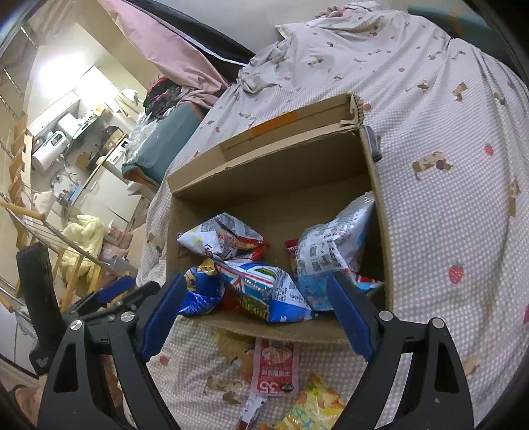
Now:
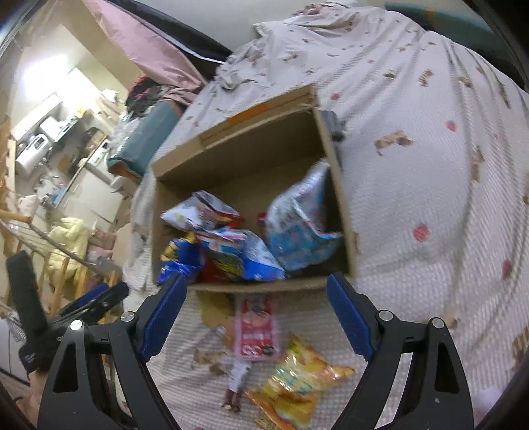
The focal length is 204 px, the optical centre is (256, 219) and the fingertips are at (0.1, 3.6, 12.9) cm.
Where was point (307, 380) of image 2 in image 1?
[324, 423]
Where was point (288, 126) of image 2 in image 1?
[326, 146]
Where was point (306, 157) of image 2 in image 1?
[342, 180]
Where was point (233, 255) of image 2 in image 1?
[258, 298]
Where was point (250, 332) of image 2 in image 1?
[268, 368]
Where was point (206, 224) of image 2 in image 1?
[227, 251]
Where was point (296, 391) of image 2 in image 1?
out of view
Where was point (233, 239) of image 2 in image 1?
[259, 282]
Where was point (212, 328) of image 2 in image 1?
[228, 358]
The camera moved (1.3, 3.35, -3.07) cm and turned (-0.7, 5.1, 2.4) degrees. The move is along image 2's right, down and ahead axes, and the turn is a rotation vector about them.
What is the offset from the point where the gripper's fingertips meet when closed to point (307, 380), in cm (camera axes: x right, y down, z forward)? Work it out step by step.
In image 1: (324, 423)
Lens distortion: too large to triangulate
Depth by eye ~ 15.2 cm
Right of the camera ~ 5.1 cm
Down from the camera ~ 16.0 cm
From the fingertips = (right, down, depth) - fingertips = (5.1, 16.0, 15.2) - (0.1, 3.6, 12.9) = (5.0, 12.4, 2.3) cm
Would closing now pinch that exact spot? no
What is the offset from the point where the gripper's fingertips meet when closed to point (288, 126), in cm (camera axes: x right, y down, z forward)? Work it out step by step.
In image 1: (326, 146)
Lens distortion: too large to triangulate
Depth by eye ~ 22.5 cm
Right of the camera ~ 3.8 cm
Down from the camera ~ -11.2 cm
From the fingertips = (right, down, depth) - fingertips = (3.8, -11.2, 22.5) - (0.1, 3.6, 12.9) = (3.7, -14.8, 9.6) cm
Would closing now pinch that exact spot? no
